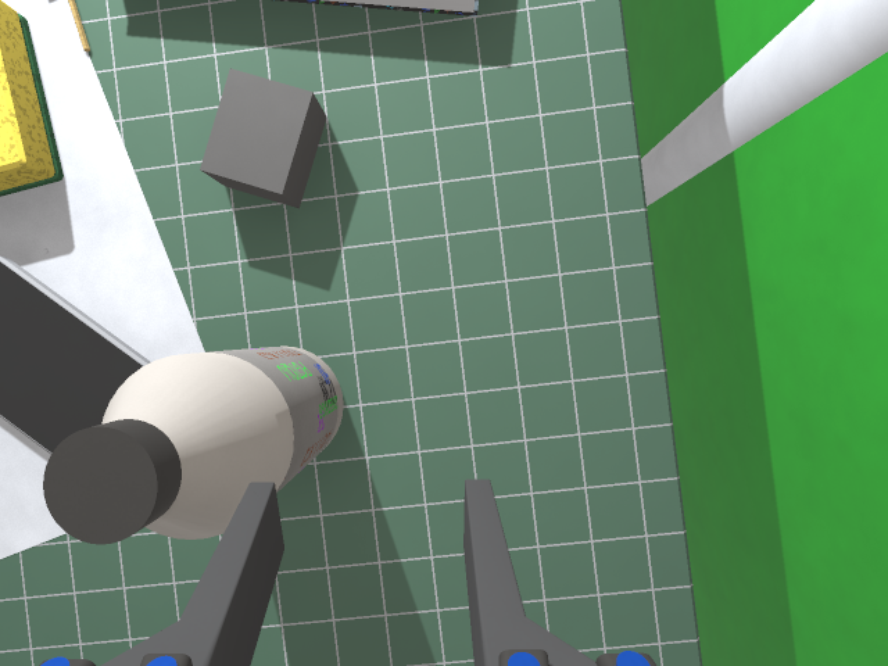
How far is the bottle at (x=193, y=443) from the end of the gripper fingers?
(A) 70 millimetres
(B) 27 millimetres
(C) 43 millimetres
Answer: A
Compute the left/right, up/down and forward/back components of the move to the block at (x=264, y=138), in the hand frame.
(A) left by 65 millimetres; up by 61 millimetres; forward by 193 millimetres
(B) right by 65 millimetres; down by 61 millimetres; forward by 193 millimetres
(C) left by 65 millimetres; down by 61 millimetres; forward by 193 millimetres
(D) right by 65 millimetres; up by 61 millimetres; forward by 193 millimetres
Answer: A
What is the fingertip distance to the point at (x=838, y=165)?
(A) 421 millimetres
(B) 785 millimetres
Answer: A
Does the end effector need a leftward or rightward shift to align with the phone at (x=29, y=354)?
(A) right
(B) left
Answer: B
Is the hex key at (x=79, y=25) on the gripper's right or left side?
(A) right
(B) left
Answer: B
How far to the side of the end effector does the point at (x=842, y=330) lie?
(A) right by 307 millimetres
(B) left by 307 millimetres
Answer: A
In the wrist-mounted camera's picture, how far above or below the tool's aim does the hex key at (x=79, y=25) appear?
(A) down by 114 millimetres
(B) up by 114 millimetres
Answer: B
